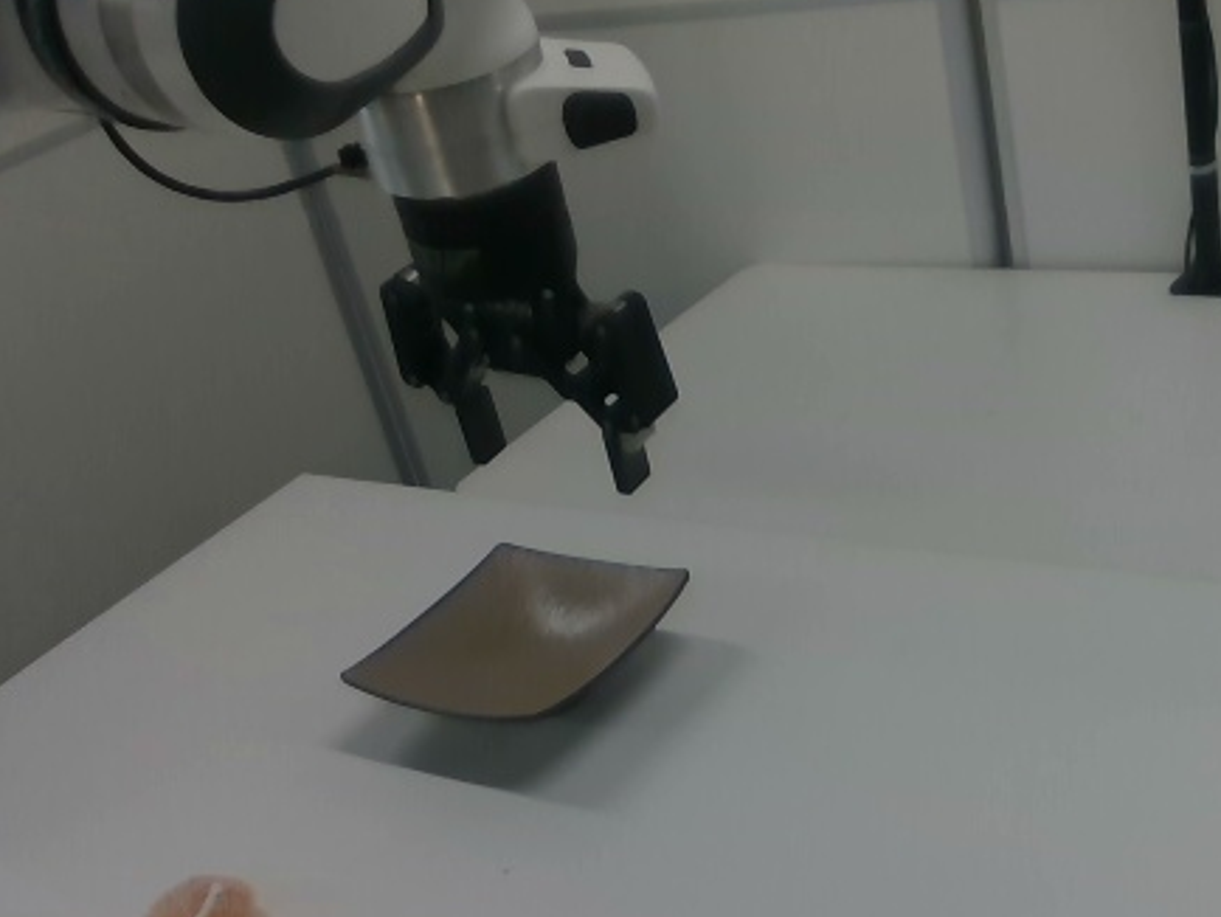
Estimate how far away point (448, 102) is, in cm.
71.0
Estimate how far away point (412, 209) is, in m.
0.76
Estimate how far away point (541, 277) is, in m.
0.78
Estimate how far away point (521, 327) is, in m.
0.80
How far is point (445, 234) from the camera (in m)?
0.76
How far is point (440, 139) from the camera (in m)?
0.72
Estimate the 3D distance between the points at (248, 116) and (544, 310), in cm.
18.5
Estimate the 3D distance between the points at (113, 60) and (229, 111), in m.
0.05
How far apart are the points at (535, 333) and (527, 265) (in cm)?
4.2
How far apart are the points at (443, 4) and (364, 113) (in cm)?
6.4
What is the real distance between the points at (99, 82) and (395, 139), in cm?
11.7
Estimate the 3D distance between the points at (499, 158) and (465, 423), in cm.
17.6
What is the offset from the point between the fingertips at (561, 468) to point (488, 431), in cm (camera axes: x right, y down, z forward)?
-4.0, -2.0, 0.9
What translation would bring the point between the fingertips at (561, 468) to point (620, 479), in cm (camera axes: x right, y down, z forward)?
3.5, 0.9, -3.3
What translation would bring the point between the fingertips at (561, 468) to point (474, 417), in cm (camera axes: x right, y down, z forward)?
-4.4, -2.6, -0.2
